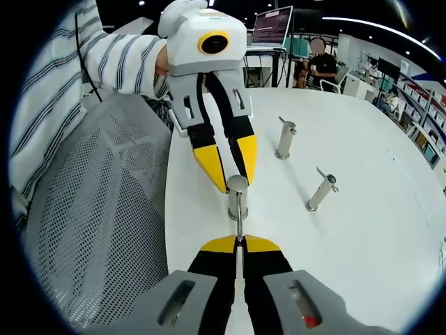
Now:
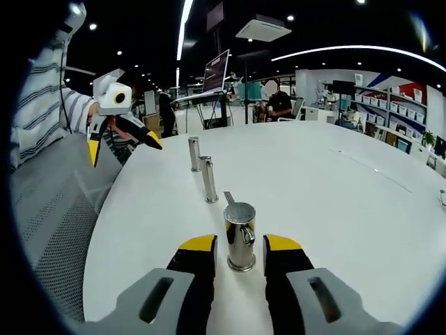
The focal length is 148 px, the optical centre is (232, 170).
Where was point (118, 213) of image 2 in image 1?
[198, 223]
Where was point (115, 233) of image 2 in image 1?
hidden
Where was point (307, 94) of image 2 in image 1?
[348, 60]
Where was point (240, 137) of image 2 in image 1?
[308, 110]
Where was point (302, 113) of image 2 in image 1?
[343, 79]
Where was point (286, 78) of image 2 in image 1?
[327, 38]
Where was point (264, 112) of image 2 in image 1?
[306, 69]
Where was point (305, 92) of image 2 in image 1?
[347, 57]
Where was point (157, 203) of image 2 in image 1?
[253, 211]
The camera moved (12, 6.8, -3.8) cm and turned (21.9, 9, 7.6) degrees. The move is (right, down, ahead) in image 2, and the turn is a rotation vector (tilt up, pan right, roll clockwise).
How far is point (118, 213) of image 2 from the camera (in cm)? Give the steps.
Same point in image 1: (198, 223)
Lens distortion: too large to triangulate
Depth ≈ 16.7 cm
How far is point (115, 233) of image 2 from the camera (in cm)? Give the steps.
Same point in image 1: hidden, so can't triangulate
Depth ≈ 13.2 cm
